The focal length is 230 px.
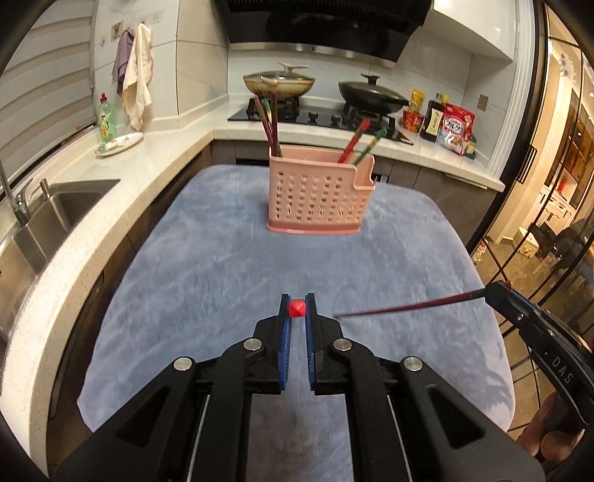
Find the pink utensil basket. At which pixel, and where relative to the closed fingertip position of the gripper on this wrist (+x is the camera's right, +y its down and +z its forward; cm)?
(319, 197), offset (3.7, -10.7, 24.3)

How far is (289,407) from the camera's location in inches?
8.30

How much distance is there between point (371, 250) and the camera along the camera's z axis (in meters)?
0.412

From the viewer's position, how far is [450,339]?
28.4 cm

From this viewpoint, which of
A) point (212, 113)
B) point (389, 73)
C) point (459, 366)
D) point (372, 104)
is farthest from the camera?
point (389, 73)

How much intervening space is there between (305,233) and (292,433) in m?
0.331

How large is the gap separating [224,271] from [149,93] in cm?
73.4

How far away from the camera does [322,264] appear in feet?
1.233

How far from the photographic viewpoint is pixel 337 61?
0.941 m

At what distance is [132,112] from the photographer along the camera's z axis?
59.1 centimetres

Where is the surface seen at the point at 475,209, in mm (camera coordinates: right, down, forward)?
(879, -155, 874)

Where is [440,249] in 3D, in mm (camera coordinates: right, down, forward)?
(317, 20, 437)

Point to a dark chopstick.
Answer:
(409, 307)

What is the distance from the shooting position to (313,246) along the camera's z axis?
405mm

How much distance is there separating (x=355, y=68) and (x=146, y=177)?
1.166 metres

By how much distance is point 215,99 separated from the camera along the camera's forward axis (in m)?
0.936

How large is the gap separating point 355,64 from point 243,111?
67.7cm

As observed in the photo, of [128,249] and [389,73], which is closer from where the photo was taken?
[128,249]

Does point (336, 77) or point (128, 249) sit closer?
point (128, 249)
